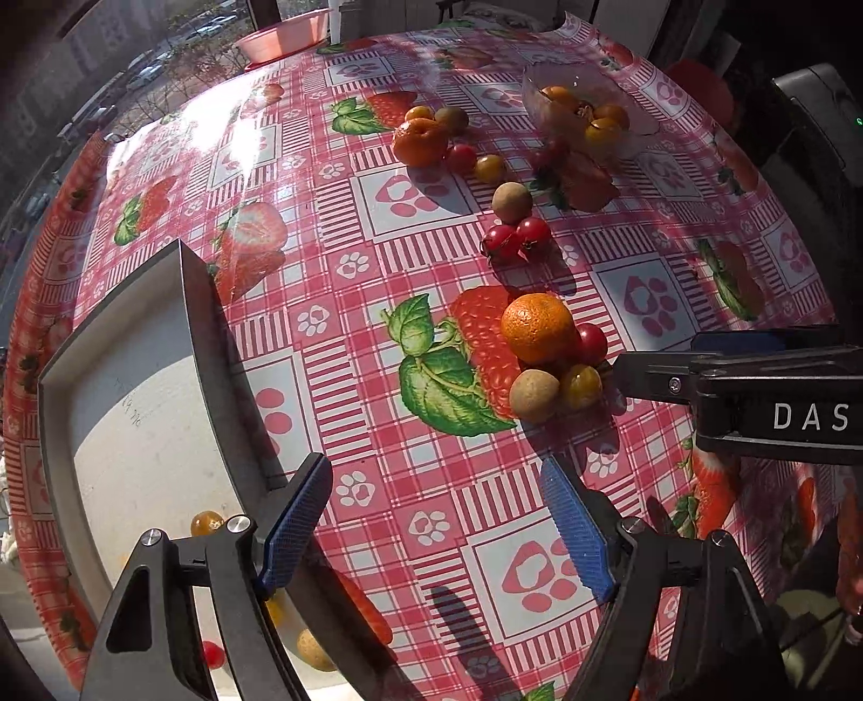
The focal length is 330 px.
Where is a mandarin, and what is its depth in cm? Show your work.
Pixel: (538, 327)
Endpoints: (522, 295), (554, 360)
Apparent span = sqrt((554 - 522)^2 + (360 - 295)^2) = 72 px
Physical span ≈ 3.4 cm
Depth = focal length * physical span / apparent span = 330 * 3.4 / 72 = 15.6 cm
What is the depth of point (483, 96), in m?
0.241
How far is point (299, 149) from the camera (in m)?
0.217
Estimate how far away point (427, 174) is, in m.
0.207
